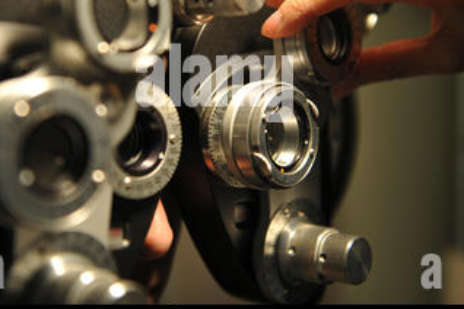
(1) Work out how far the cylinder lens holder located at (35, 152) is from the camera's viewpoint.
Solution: 27 cm
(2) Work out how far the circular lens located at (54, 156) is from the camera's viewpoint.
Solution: 28 cm
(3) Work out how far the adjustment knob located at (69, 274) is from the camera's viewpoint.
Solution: 28 cm
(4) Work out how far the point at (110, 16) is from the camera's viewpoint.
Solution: 29 cm
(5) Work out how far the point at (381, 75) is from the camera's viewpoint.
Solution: 43 cm
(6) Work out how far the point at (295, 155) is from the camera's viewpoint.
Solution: 34 cm
